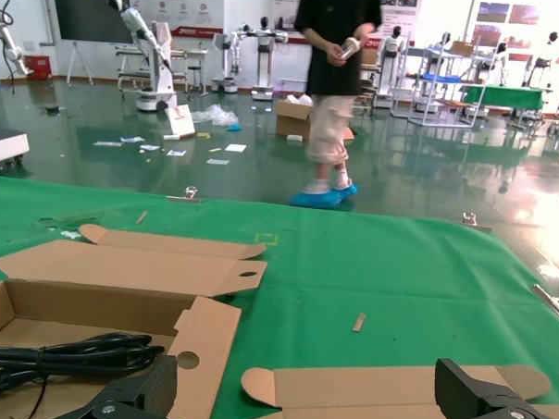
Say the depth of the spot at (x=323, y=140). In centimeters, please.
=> 219.9 centimeters, roughly.
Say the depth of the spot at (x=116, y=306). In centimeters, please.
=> 40.3 centimeters, roughly.
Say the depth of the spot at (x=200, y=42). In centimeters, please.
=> 555.0 centimeters, roughly.
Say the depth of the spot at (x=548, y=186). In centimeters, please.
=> 318.6 centimeters, roughly.
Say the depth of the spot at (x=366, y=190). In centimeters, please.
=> 292.6 centimeters, roughly.
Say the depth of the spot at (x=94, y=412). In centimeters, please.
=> 10.3 centimeters, roughly.
